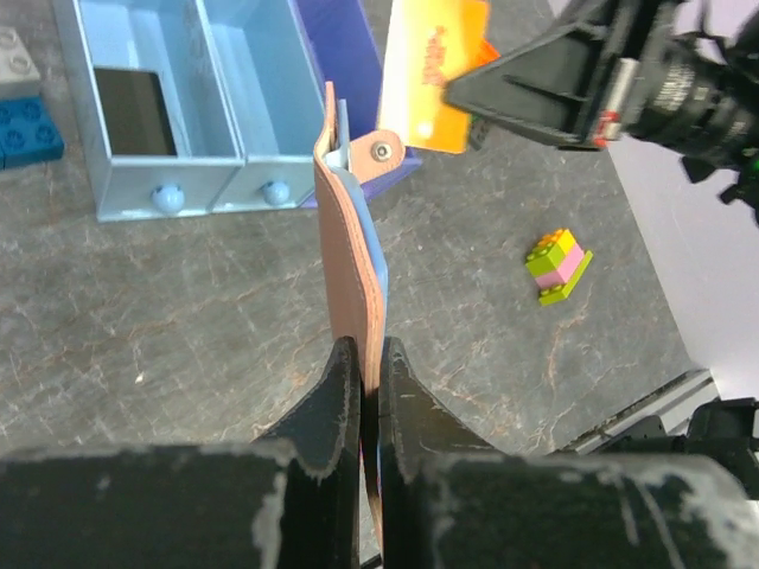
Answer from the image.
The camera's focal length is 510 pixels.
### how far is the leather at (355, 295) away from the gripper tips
Approx. 3.1cm

